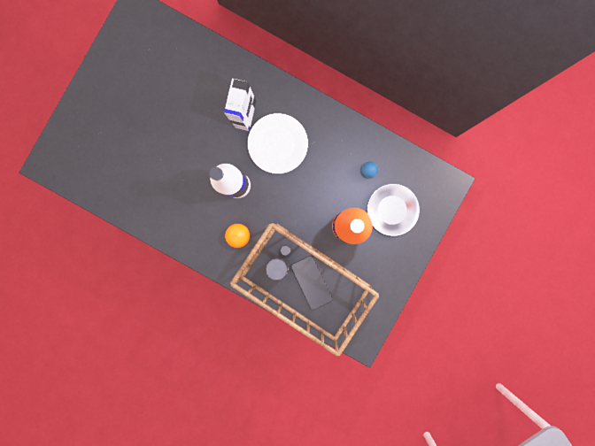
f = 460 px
<question>how far past the bottle located at column 229, row 180 is the surface at column 200, row 290, depth-wise
Answer in meters. Roughly is fine. Format: JSON</question>
<answer>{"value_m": 0.9}</answer>
<question>How far is the surface at column 410, row 34 located from the plate located at column 393, row 210 (meters)? Roughly is fine. Format: JSON</question>
<answer>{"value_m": 0.5}</answer>
<question>Find the distance between the plate located at column 393, row 210 and the camera. Answer in meters. Roughly is fine. Format: JSON</question>
<answer>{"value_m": 1.3}</answer>
<question>Let me know the depth of the surface at column 240, row 117. Answer in meters. Roughly is fine. Format: JSON</question>
<answer>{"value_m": 1.2}</answer>
<question>What is the true 3D distance from the ball located at column 369, row 169 to the surface at column 304, row 282 (meters)? Roughly is fine. Format: JSON</question>
<answer>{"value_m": 0.4}</answer>
<question>Please report the distance between the lens and the phone located at column 312, row 282. Answer in meters. Roughly is fine. Format: JSON</question>
<answer>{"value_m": 1.3}</answer>
